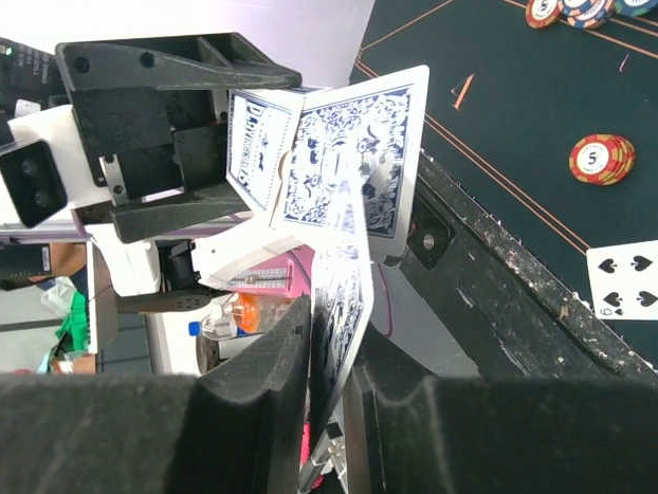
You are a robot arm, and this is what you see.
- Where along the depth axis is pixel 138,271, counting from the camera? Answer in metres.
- Its depth is about 0.503 meters.
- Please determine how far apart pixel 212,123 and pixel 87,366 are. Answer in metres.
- ~2.489 meters
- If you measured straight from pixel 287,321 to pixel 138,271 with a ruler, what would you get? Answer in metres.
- Just about 0.446 meters.
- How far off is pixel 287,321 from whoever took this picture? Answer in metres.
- It's 0.115 meters away.
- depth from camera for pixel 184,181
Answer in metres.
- I'd estimate 0.279 meters.
